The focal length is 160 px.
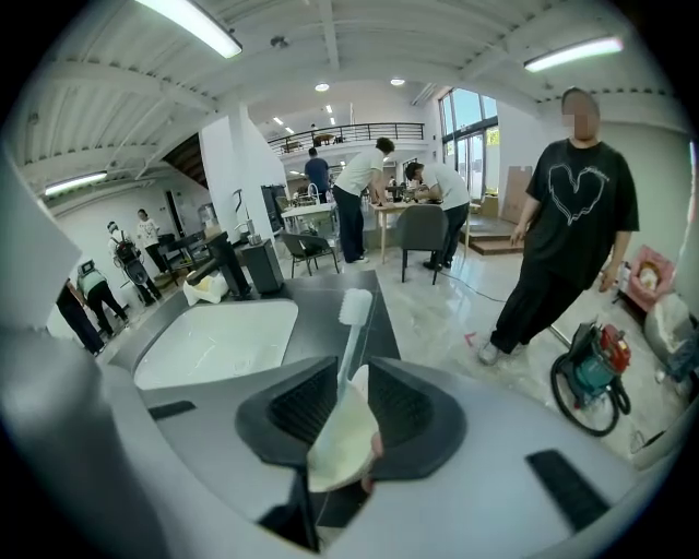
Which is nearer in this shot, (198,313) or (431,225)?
(198,313)

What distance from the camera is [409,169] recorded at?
156.1cm

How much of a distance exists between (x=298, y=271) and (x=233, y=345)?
1891mm

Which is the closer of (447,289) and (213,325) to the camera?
(213,325)

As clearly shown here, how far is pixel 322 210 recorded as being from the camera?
6.684 feet

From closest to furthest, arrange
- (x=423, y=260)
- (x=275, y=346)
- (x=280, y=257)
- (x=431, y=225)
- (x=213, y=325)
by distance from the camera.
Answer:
(x=275, y=346), (x=213, y=325), (x=431, y=225), (x=423, y=260), (x=280, y=257)

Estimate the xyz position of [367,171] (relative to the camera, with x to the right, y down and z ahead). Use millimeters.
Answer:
(183, -1122, 1571)

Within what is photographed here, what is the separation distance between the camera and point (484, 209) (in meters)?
3.033

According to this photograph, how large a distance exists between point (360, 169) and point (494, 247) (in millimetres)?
2152

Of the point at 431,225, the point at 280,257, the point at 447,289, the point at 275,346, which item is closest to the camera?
the point at 275,346

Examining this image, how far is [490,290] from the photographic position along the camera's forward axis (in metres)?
1.360

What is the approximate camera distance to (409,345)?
3.457 ft

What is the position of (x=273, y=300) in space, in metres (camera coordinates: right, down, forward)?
(-0.189, 0.058, 0.382)

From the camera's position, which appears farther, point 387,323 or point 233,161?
point 233,161

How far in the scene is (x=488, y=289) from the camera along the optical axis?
138.0 cm

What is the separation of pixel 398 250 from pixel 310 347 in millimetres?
2302

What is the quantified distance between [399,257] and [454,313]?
1.137m

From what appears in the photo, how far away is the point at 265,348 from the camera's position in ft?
0.869

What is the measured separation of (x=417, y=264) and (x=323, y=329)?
1897mm

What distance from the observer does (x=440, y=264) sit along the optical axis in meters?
1.780

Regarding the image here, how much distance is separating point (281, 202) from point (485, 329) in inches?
133.16

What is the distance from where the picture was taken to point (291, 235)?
1.523 metres

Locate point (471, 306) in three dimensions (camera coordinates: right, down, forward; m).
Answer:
(1.071, 0.256, 1.257)
